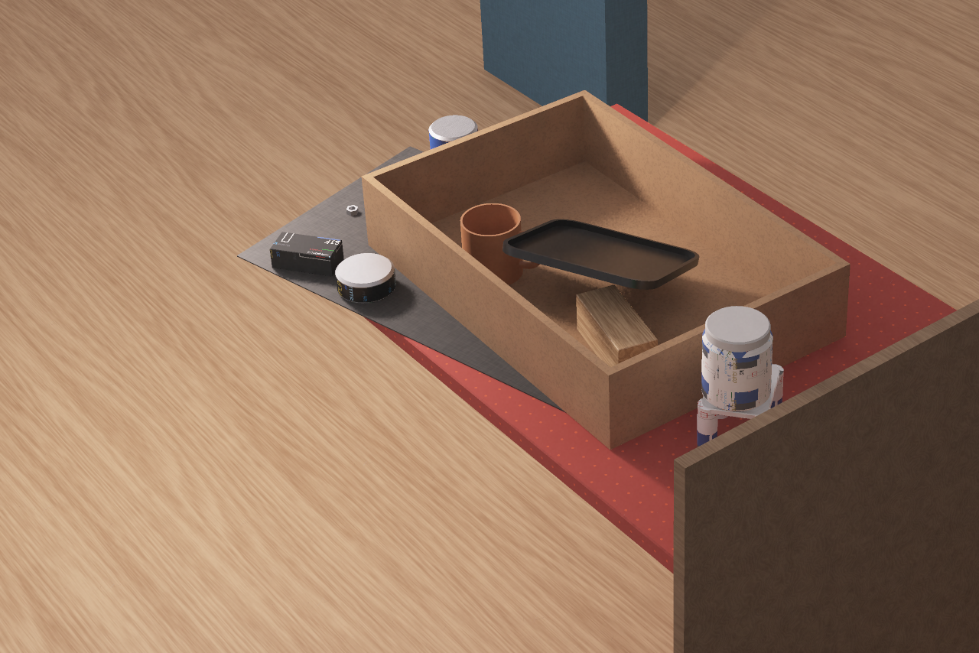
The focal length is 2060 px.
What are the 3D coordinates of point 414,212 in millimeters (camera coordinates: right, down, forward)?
(-106, -160, 2894)

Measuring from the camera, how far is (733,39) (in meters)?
5.293

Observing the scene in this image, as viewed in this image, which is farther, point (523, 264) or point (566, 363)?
point (523, 264)

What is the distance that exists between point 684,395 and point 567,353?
16.7cm

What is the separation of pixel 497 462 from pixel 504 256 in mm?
1116

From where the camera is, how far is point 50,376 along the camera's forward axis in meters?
4.265

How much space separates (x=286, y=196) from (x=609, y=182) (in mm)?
1765

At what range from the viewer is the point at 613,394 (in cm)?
259.0

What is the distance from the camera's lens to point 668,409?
2.666 metres

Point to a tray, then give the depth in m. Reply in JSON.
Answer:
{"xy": [601, 254], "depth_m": 2.849}

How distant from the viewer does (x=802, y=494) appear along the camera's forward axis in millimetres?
2514

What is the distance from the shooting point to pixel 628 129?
10.047 feet

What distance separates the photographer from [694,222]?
300.4 cm

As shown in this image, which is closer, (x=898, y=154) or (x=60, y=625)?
(x=60, y=625)

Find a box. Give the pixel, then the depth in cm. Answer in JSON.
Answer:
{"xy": [307, 254], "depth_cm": 297.8}

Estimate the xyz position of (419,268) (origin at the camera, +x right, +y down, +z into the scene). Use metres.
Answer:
(-0.100, -0.083, 2.927)

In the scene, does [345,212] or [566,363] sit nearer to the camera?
[566,363]

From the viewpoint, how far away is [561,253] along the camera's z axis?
9.262ft

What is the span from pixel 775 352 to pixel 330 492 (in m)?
1.396
